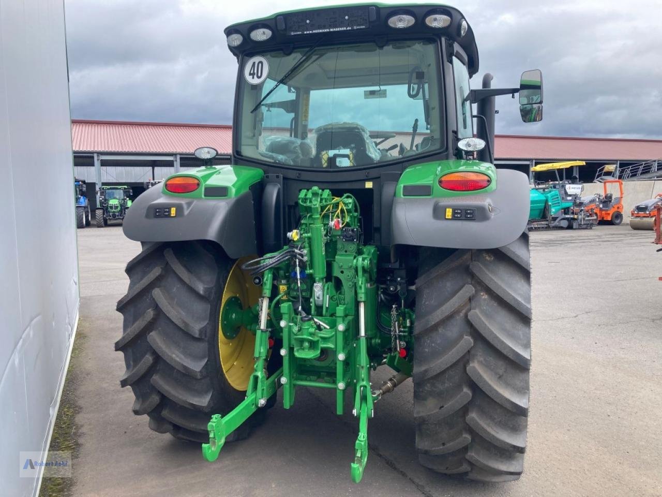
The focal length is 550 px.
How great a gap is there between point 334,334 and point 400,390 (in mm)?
1494

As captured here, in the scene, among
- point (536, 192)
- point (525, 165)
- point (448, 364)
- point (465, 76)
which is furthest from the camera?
point (525, 165)

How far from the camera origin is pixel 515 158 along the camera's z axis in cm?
3250

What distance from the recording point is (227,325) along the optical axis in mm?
3238

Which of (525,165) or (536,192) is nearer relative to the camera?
(536,192)

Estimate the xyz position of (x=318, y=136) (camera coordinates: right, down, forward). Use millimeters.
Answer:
(-77, -707, 3504)

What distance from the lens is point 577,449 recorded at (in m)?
3.35

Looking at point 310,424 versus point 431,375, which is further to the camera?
point 310,424

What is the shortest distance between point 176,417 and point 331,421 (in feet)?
3.65

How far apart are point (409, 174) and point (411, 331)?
2.96 feet

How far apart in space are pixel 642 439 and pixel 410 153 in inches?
91.5

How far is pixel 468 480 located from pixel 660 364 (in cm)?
308

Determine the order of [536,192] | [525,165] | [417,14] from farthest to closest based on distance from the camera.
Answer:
[525,165]
[536,192]
[417,14]

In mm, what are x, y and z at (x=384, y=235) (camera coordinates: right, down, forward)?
(313, -75, 3258)

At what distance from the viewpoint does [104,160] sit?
31281 millimetres

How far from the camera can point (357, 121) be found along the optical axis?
11.2 ft

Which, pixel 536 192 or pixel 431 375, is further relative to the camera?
pixel 536 192

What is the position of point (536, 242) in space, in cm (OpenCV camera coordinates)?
(628, -18, 1688)

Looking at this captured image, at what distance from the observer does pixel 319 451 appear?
3.28 meters

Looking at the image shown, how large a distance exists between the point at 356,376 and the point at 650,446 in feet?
6.39

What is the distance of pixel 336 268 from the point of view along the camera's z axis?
3.08m

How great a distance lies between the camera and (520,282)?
108 inches

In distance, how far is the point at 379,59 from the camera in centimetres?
336
